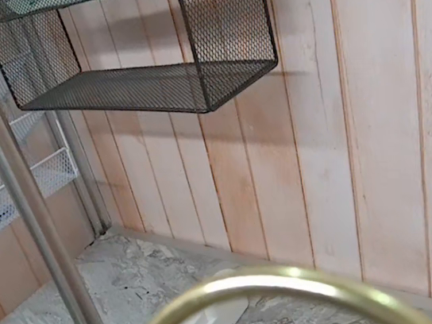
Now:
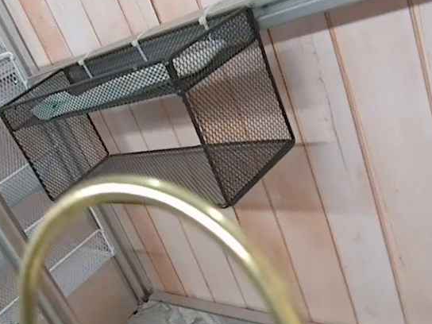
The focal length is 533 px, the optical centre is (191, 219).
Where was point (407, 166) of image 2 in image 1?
[384, 99]
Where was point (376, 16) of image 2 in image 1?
out of view
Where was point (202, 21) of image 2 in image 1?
out of view
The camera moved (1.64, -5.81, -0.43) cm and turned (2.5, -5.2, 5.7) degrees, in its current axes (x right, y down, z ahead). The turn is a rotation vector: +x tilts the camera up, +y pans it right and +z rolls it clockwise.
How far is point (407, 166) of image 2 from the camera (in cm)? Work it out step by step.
In image 1: (384, 99)
Lens distortion: small, but non-square pixels can throw off triangulation
Depth by eye ≈ 49.6 cm
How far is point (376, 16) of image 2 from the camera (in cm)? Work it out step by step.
In image 1: out of view, so can't triangulate
Depth by eye ≈ 44.4 cm
